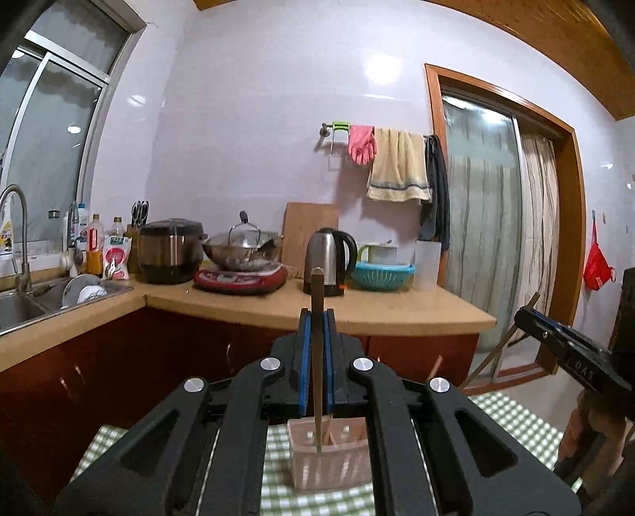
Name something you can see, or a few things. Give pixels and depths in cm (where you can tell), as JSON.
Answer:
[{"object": "red cooker", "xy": [242, 277], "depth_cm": 79.3}, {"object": "pale pink slotted utensil holder", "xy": [329, 460], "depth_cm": 24.6}, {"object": "sink", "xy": [24, 305]}, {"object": "wooden counter", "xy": [397, 310], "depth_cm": 71.4}, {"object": "kettle", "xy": [329, 258], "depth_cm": 83.2}, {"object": "brown chopstick", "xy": [317, 357]}]

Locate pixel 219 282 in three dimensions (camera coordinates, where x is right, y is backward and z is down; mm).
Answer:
(-324, -758, 84)

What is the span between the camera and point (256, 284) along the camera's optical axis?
77.6 centimetres

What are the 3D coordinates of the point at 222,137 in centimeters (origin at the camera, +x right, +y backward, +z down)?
(-52.7, -117.0, -66.1)

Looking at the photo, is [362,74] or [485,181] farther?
[485,181]

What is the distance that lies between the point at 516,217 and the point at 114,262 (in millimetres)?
2393

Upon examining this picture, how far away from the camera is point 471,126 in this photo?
130.1cm

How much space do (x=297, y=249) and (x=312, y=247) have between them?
303 millimetres

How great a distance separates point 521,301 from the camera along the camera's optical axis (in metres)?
1.305

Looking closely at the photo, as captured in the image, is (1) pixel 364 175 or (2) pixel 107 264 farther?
(1) pixel 364 175

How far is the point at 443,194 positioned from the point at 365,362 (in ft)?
3.785

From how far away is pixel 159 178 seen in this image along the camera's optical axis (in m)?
1.216

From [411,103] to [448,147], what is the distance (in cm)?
45.2

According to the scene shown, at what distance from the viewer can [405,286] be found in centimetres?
104.9

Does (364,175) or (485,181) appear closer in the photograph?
(364,175)

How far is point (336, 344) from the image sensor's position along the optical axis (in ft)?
0.300

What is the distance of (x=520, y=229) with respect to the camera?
1259 millimetres

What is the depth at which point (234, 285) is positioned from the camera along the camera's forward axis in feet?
2.466
